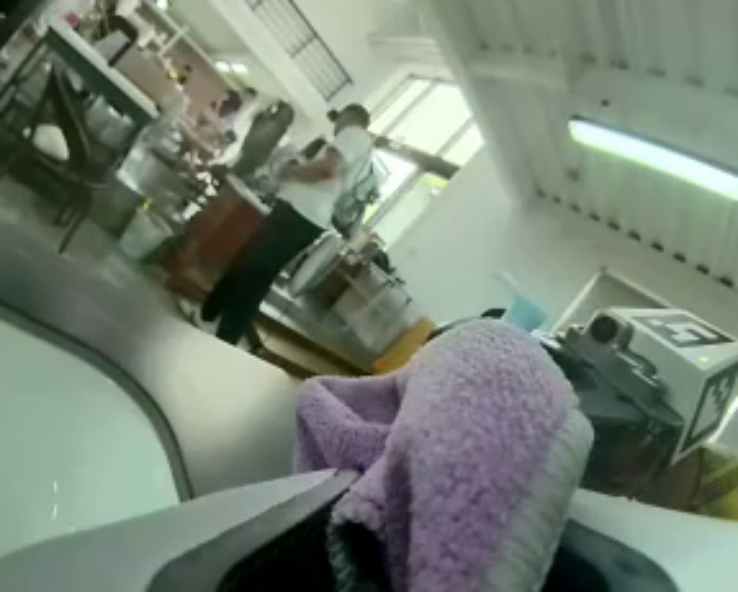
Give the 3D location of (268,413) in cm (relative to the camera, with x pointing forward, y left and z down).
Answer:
(35.1, 9.3, 10.9)

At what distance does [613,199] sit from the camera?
3.162m

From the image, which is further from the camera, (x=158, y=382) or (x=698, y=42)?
(x=698, y=42)

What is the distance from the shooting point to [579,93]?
7.178ft

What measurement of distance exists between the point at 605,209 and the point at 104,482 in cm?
414.8

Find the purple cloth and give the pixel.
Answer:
[456,495]

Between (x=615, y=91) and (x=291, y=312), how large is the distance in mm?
2882

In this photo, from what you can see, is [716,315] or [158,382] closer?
[158,382]

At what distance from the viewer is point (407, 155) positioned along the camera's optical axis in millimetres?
4888

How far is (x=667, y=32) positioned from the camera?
4.832 ft

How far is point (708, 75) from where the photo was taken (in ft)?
4.833

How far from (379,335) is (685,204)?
120.64 inches

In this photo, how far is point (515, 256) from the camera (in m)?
4.013

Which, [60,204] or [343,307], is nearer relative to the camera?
[60,204]

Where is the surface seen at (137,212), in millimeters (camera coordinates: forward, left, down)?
(2108, 1375, -483)

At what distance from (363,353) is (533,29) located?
321.2cm

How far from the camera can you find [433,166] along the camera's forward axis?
184.26 inches

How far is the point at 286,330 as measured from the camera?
9.603 ft
